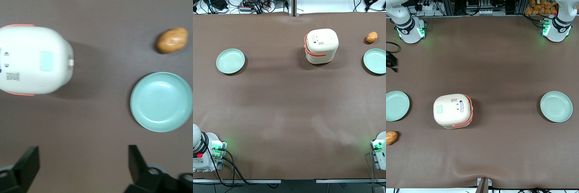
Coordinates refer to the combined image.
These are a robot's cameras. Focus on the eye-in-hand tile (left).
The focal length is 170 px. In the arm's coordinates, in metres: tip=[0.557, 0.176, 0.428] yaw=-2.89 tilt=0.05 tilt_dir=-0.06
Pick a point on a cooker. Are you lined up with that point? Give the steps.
Cooker: at (29, 60)
Spot straight below the gripper: (99, 87)
Gap right in the picture ~ -0.154 m
Gap up in the picture ~ 0.089 m
Picture right, in the arm's axes = (cos(yaw), sin(yaw)) = (cos(-2.89), sin(-2.89)) = (-0.969, -0.249)
Picture up, in the arm's axes = (-sin(yaw), cos(yaw)) = (0.249, -0.969)
Move = gap right * picture right + gap up * picture up = -0.154 * (-0.969, -0.249) + 0.089 * (0.249, -0.969) = (0.171, -0.048) m
Target = tip + move = (0.557, 0.176) + (0.171, -0.048) = (0.728, 0.128) m
Distance to move = sqrt(0.171**2 + (-0.048)**2) = 0.178 m
Lined up (within 0.02 m)? 0.178 >= 0.02, so no
